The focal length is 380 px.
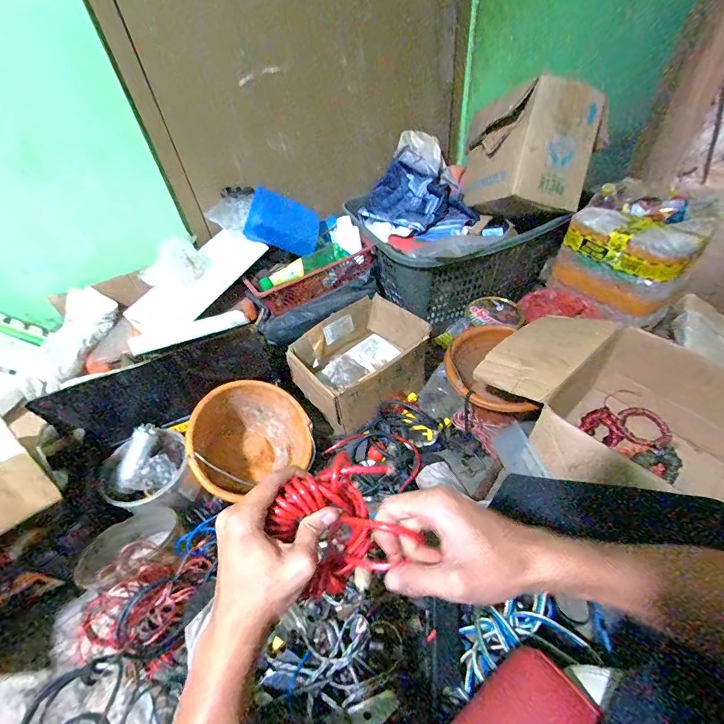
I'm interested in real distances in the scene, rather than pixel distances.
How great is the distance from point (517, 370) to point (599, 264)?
15.33 inches

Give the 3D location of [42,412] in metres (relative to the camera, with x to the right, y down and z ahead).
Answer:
(-0.589, 0.093, 0.694)

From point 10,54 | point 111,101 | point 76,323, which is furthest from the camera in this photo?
point 76,323

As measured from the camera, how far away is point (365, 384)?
3.052 feet

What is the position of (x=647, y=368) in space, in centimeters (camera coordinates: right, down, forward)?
(64.2, 1.5, 84.8)

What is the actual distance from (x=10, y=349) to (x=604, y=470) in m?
1.184

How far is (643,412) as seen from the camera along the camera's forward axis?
2.911 feet

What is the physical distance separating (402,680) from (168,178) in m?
1.098

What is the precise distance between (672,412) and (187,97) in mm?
1287

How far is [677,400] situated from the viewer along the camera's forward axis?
844 millimetres

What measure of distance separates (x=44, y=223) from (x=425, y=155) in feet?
3.156

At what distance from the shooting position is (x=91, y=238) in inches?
34.61

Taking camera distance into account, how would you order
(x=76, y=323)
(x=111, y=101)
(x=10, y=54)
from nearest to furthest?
(x=10, y=54) < (x=111, y=101) < (x=76, y=323)

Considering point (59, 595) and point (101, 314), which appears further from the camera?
point (101, 314)

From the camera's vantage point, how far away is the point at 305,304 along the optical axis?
3.128 feet

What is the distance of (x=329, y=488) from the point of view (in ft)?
1.086

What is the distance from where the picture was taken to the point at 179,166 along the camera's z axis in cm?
88.8

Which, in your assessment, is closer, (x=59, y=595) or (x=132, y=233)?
(x=59, y=595)

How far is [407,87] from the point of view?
103.1cm

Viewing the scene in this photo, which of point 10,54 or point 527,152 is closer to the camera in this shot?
point 10,54

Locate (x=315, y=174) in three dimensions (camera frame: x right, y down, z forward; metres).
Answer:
(-0.132, -0.534, 1.073)

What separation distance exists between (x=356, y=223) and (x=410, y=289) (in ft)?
0.741

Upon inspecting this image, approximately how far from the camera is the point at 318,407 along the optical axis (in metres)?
0.925
